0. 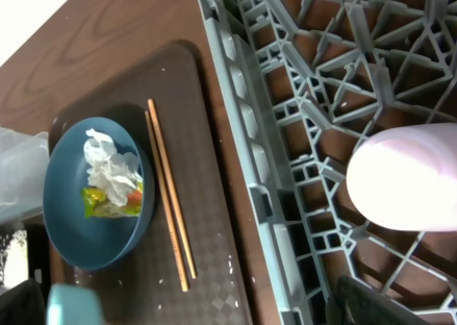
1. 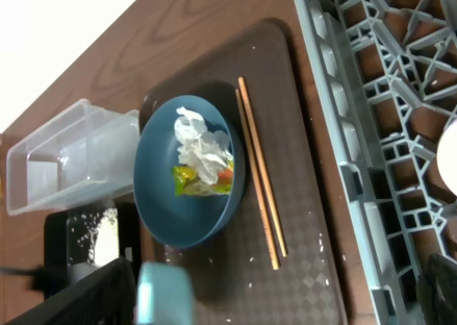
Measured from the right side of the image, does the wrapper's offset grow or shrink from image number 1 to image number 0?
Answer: Grow.
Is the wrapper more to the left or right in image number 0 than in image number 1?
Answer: Left.
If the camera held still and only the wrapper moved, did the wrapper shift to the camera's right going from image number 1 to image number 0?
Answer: No.
